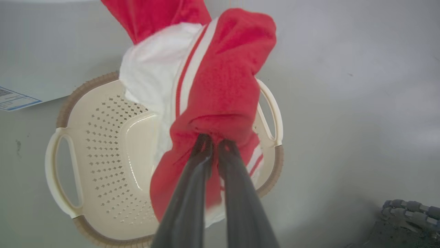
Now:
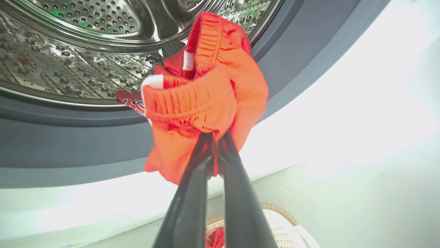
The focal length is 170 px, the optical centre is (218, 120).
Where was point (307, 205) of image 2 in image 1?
[277, 87]
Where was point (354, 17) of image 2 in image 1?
out of view
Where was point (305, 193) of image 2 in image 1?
[277, 76]
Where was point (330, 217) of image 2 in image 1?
[298, 99]
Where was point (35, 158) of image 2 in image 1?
out of view
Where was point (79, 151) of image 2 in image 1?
out of view
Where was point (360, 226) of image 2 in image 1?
[324, 109]
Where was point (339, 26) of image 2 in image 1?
out of view
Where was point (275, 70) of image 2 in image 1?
out of view
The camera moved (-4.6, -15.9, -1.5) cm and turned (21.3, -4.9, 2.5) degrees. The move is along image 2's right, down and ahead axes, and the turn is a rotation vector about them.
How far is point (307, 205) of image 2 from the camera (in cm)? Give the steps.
In image 1: (277, 87)
Lens distortion: small
Corrected for the turn = (277, 87) rotated by (-21.3, 4.9, -2.5) degrees = (293, 148)
Shift in y = 148 - 205 = -57 px
Pixels from centre = 148 - 120 = 28 px
Depth = (focal length * move down - pixels from centre * move ahead) / shift = (170 * (-15.9) - 28 * (-1.5)) / (-57) = (-2703 - (-42)) / (-57) = -2661 / (-57) = 46.7 cm
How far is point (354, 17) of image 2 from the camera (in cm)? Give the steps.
In image 1: out of view, so can't triangulate
Depth by eye ~ 12.4 cm
